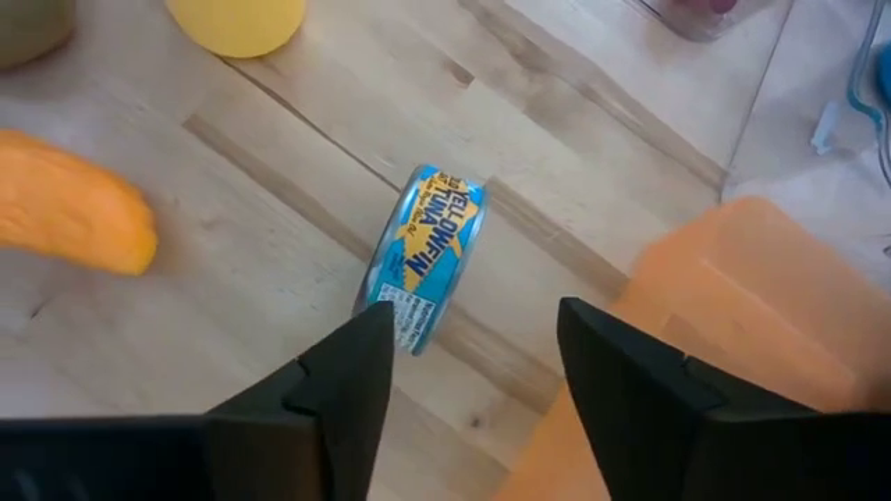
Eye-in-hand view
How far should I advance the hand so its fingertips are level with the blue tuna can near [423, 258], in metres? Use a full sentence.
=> Along the tool axis, the blue tuna can near [423, 258] sits beyond the tool tip by 0.064 metres.
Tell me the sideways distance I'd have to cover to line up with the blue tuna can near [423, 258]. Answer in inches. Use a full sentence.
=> The side-to-side move that centers the gripper on the blue tuna can near [423, 258] is 0.7 inches left.
